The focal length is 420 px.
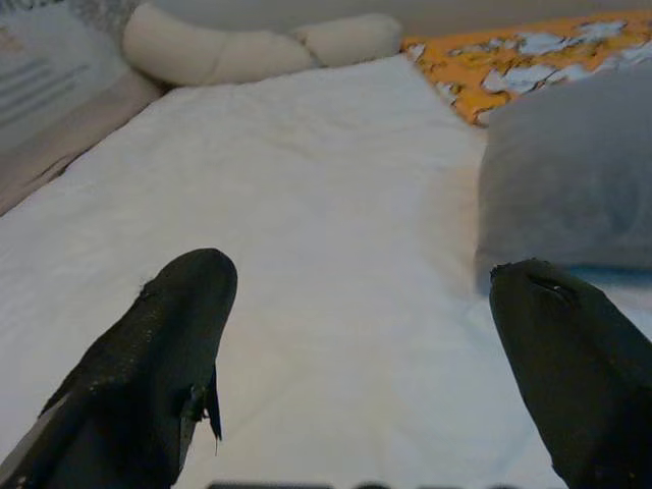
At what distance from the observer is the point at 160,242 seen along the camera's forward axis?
0.529m

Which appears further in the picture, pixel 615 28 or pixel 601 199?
pixel 615 28

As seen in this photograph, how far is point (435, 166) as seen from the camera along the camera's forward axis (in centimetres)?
58.6

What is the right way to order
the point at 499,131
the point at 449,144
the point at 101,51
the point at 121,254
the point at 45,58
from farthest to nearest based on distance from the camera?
1. the point at 101,51
2. the point at 45,58
3. the point at 449,144
4. the point at 121,254
5. the point at 499,131

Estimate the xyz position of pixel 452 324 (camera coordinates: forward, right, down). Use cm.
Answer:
(35.3, 10.5, 6.8)

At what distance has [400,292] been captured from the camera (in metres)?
0.393

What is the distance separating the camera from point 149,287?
7.9 cm

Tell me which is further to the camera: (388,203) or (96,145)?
(96,145)

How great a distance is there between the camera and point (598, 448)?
0.066 metres

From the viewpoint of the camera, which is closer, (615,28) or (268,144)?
(268,144)

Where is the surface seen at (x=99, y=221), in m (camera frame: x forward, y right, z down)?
(0.601, -0.333, -0.034)

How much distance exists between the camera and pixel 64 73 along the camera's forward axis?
35.50 inches

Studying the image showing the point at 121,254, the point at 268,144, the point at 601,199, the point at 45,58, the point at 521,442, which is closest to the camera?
the point at 521,442

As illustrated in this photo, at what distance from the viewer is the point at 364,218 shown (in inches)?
19.91

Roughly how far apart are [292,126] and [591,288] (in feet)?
2.519

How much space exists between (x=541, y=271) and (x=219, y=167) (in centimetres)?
66.4

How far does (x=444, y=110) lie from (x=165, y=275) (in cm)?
75.4

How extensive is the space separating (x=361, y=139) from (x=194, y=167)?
289 mm

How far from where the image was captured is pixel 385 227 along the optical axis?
482mm

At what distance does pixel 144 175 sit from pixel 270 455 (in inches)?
22.57

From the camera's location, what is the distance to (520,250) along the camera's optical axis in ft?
1.148

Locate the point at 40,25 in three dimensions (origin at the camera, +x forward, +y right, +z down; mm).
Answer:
(872, -607, -461)

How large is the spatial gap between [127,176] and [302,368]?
54.7cm
